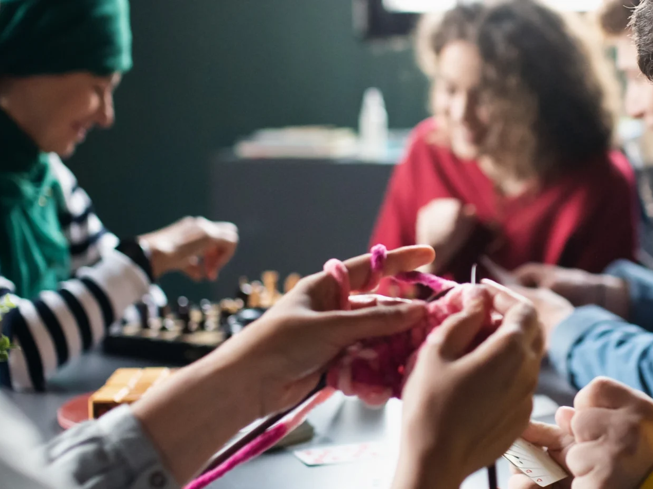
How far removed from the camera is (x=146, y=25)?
13.7ft

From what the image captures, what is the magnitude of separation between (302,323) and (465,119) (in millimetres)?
1846

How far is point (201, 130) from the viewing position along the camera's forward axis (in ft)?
14.0

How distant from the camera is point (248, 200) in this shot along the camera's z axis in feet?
11.5

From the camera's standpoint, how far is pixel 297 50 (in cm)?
410

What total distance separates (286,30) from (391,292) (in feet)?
10.2

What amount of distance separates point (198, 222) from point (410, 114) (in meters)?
2.11

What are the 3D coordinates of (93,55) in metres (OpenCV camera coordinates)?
(-0.44, -0.36, 1.86)

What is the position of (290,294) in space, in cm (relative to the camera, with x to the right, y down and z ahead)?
(-3, 4, 85)

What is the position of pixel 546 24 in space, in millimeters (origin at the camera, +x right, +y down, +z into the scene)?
(614, -616, 2602)

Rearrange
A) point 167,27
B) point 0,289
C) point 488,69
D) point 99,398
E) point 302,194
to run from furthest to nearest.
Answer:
point 167,27
point 302,194
point 488,69
point 0,289
point 99,398

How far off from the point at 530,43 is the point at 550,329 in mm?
1218

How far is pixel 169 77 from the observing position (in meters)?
4.22

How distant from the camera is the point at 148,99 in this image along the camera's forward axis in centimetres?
425

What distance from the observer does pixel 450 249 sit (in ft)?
7.45

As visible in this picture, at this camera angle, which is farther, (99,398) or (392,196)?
(392,196)

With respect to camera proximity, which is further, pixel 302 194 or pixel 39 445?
pixel 302 194

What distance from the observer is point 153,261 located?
1.96 meters

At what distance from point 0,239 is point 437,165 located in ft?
4.37

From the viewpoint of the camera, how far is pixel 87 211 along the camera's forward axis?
2.32 m

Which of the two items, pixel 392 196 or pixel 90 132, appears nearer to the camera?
pixel 392 196

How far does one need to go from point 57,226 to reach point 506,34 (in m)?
1.26

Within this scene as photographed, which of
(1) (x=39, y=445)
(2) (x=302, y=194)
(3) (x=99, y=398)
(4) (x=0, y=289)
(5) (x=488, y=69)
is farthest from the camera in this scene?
(2) (x=302, y=194)
